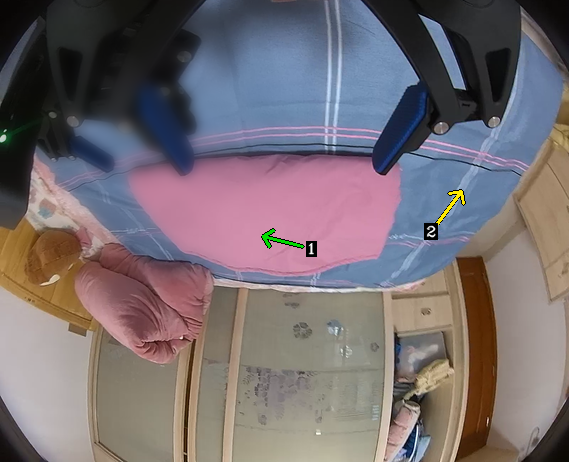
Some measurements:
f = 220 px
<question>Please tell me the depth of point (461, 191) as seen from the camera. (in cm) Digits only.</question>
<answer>35.7</answer>
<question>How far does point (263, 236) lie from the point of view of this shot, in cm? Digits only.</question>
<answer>43.2</answer>
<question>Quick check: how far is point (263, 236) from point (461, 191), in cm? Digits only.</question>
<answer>44.8</answer>
